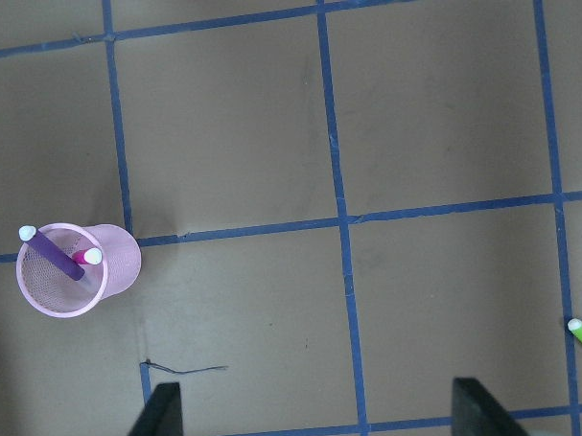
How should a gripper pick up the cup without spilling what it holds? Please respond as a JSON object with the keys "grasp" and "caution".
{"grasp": "Grip the cup gently by its wall near the open rim.", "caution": "Keep the opening tilted upward and avoid pinching the contents."}
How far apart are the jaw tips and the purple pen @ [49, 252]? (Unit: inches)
13.7 in
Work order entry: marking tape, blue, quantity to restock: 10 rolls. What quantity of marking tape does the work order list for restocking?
10 rolls
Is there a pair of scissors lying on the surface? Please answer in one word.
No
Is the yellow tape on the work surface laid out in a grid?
The tape is blue, laid in a grid.
